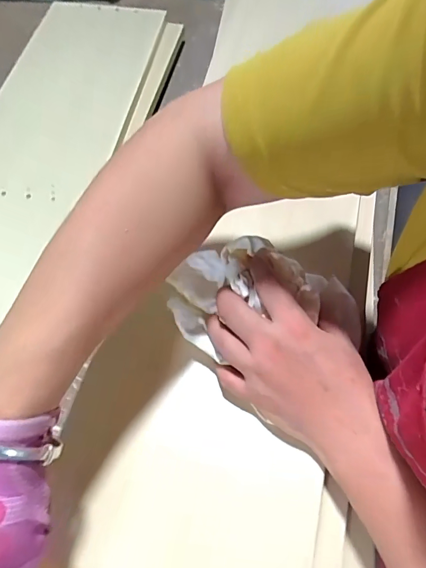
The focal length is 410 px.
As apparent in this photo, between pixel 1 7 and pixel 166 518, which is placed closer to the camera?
pixel 166 518

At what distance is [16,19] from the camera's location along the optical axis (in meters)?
0.858

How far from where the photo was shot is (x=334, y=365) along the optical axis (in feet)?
0.897

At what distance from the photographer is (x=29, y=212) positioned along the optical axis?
0.544 m

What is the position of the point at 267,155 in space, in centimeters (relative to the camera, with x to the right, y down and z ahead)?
(3.2, -7.1, 23.1)

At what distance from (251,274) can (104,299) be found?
0.391 ft

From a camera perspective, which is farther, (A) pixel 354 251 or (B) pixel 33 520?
(A) pixel 354 251

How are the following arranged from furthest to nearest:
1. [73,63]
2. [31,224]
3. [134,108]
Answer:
[134,108] > [73,63] > [31,224]

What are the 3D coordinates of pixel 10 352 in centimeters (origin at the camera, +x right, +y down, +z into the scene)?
(-10.4, 3.6, 22.3)

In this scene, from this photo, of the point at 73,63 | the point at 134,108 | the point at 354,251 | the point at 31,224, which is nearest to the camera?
the point at 354,251

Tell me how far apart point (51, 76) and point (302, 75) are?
0.759 metres

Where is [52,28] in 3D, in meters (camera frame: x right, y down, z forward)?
(-0.277, -0.446, 0.765)

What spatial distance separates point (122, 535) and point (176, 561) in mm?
41

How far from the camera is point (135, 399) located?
1.113 feet

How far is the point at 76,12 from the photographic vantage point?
0.750 m

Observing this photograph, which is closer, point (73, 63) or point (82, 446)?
point (82, 446)

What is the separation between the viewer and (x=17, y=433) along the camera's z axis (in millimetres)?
214

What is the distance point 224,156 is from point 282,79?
2.00 inches

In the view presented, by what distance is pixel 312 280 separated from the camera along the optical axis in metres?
0.348

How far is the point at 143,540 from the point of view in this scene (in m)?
0.279

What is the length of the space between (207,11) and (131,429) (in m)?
0.828

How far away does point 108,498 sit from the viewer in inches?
11.54

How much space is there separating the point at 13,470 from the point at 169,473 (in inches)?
4.69
